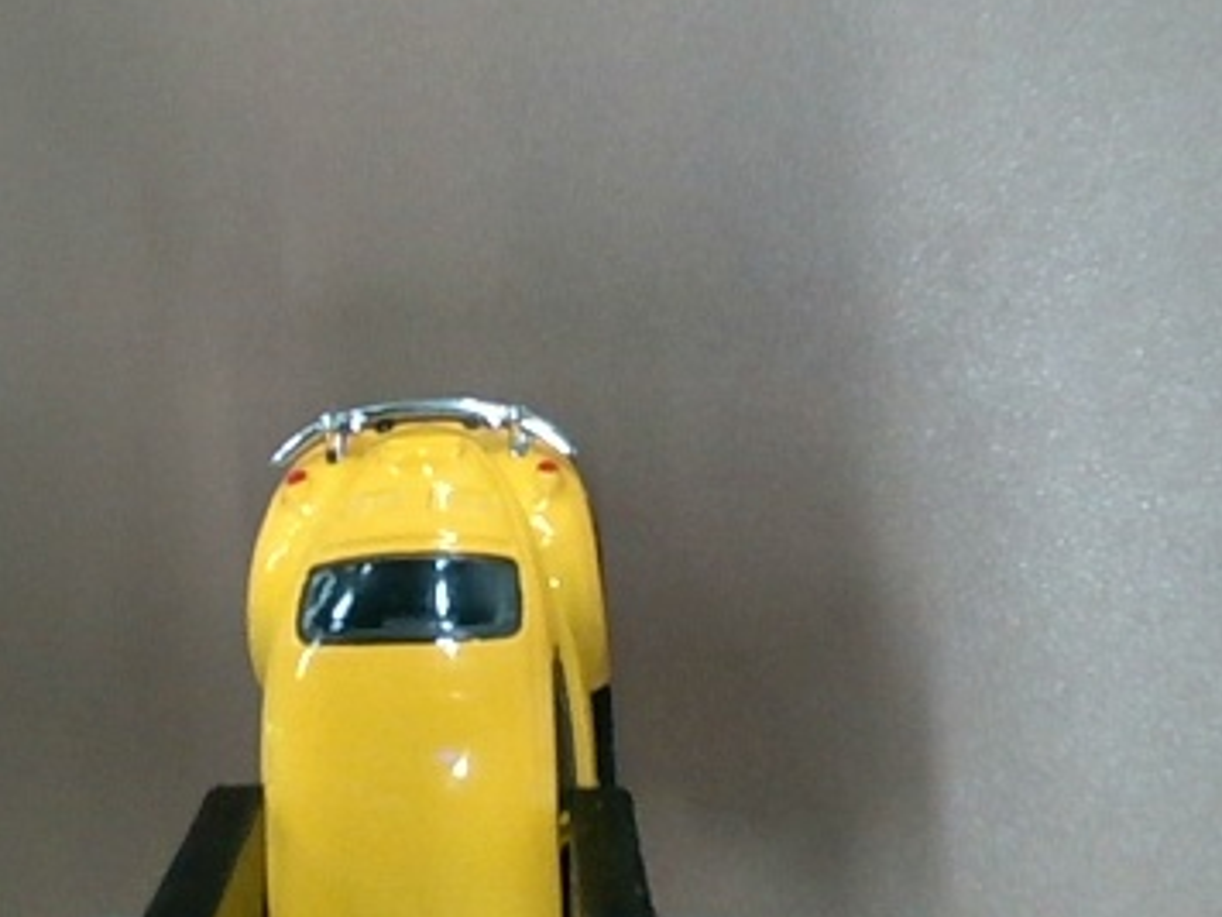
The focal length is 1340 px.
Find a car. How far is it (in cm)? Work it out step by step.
Position in the image: (423, 609)
Edge pixels: (266, 783), (595, 783)
Apparent size = 595 - 266 = 329 px
True size ~ 3.9 cm
Distance = focal length * true size / apparent size = 1340 * 3.9 / 329 = 15.9 cm
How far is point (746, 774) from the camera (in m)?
0.179
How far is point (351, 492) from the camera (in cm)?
15.7
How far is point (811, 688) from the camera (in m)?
0.178
